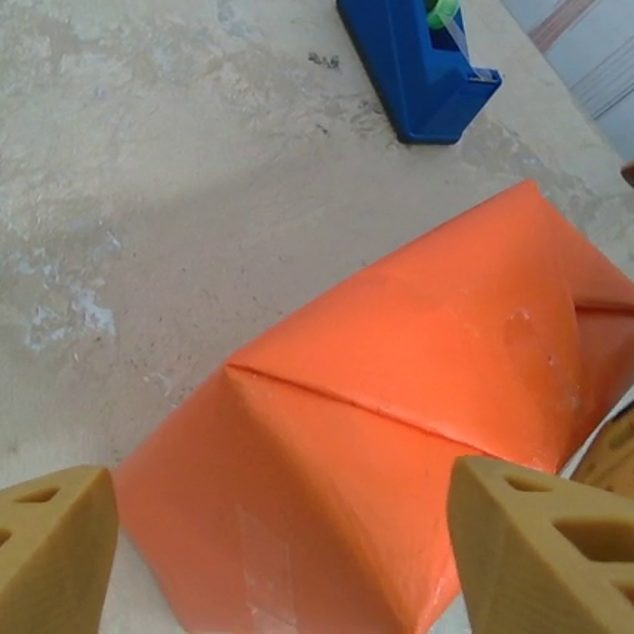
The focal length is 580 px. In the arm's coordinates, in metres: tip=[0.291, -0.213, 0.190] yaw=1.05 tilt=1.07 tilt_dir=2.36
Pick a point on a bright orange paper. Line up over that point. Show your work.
Bright orange paper: at (283, 504)
Going straight down, the gripper lands at: (86, 569)
Offset right in the image ≈ 0.020 m
Offset up in the image ≈ 0.006 m
Image right, in the arm's axes = (cos(yaw), sin(yaw)) = (cos(1.05), sin(1.05)) = (0.498, 0.867)
Image up, in the arm's axes = (-sin(yaw), cos(yaw)) = (-0.867, 0.498)
Move = offset right × image right + offset up × image up = 0.020 × (0.498, 0.867) + 0.006 × (-0.867, 0.498) = (0.005, 0.020) m
New position = tip + move = (0.291, -0.213) + (0.005, 0.020) = (0.296, -0.193) m
Distance to move = √(0.005² + 0.020²) = 0.021 m
Lined up to begin with (within 0.02 m)? 0.021 ≥ 0.02, so no
